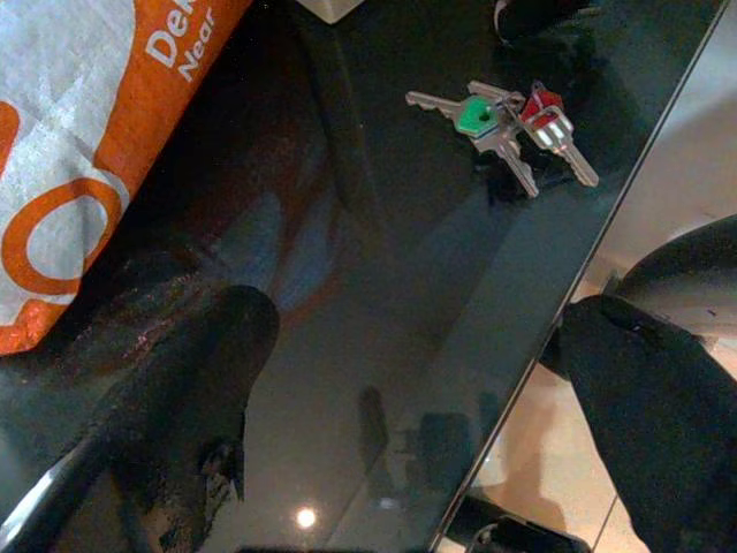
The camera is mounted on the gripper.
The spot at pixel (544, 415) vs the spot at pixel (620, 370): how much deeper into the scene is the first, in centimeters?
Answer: 73.5
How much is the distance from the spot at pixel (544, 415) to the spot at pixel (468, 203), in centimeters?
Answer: 69.2
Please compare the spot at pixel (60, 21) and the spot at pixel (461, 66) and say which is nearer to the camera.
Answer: spot at pixel (60, 21)
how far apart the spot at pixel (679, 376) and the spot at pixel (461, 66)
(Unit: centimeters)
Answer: 23.2
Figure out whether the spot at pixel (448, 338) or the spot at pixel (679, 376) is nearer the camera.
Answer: spot at pixel (679, 376)
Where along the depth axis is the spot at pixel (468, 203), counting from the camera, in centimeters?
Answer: 23.9
